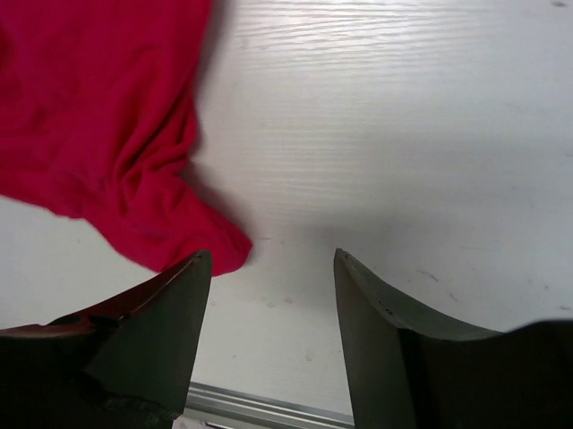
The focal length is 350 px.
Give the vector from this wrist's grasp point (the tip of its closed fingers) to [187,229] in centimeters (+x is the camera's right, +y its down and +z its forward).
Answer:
(-5.5, -1.1, 6.7)

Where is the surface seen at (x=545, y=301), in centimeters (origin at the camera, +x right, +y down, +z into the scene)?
(16.5, 5.2, 22.1)

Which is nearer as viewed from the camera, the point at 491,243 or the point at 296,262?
the point at 491,243

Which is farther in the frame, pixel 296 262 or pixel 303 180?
pixel 296 262

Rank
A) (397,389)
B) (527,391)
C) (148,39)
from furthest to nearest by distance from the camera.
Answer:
1. (148,39)
2. (397,389)
3. (527,391)

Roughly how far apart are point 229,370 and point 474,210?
0.781 ft

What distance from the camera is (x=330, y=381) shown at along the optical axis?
0.941ft

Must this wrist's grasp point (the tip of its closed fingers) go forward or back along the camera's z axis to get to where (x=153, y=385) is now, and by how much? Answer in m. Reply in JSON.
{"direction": "back", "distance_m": 0.064}

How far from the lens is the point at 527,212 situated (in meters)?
0.206

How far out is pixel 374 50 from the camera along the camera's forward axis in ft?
0.645

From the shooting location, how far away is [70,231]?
300 mm

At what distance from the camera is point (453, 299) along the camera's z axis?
23.6cm

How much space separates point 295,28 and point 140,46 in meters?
0.097

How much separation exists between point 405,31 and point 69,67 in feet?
0.725

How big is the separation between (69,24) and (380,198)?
0.768 feet

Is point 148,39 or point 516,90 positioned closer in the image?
point 516,90

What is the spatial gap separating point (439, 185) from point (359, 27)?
0.338 ft

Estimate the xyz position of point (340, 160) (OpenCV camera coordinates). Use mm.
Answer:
(34, -38, 222)

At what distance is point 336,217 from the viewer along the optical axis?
23.6 cm

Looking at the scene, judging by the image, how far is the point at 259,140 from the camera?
0.758ft

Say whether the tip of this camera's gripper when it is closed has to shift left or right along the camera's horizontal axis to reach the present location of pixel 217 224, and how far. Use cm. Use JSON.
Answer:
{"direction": "left", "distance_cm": 3.7}

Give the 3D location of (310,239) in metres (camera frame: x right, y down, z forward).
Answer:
(0.016, 0.013, 0.247)

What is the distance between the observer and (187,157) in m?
0.245

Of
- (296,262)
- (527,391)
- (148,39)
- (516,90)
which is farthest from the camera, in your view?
(296,262)

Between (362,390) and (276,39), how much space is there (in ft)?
0.631

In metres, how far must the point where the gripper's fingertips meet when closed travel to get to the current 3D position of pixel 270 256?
0.111

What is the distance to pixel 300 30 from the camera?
20.2cm
